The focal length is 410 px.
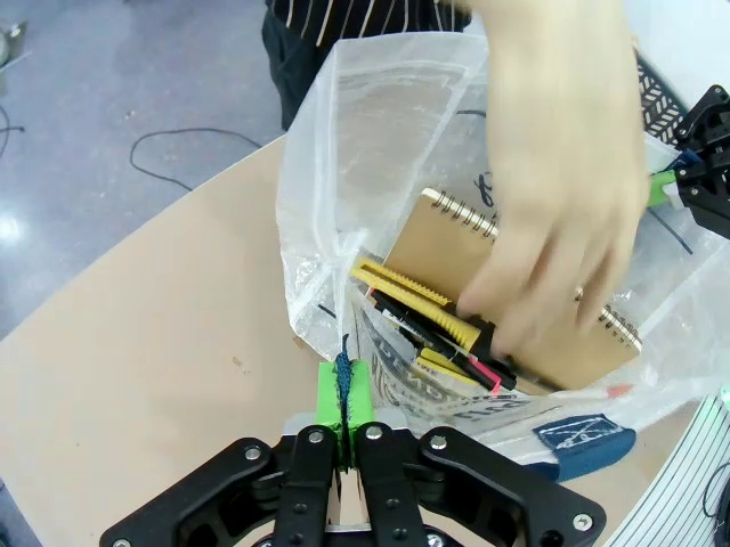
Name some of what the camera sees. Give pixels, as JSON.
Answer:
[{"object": "spiral notebook", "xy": [445, 254]}, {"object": "yellow cutter", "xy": [411, 303]}]

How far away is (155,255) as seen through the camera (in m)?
0.37

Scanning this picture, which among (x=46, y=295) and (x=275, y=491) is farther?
(x=46, y=295)

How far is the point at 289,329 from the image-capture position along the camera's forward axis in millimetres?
375

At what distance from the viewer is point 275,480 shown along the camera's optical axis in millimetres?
93

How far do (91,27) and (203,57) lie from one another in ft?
2.74

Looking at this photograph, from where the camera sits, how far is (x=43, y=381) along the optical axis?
323 mm

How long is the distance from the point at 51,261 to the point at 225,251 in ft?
4.41

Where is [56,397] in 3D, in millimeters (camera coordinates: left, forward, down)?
(309, 322, 119)

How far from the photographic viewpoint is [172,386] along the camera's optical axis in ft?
1.13

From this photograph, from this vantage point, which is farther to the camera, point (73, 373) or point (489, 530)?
point (73, 373)

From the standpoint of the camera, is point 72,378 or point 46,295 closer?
point 72,378

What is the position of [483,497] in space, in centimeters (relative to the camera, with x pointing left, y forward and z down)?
(-2.8, 8.7, 5.2)

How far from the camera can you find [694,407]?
1.337 ft

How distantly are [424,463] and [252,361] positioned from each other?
29.2 cm

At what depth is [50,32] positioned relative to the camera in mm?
1542

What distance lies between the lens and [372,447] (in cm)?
10.0

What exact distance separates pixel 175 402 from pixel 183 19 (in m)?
2.04
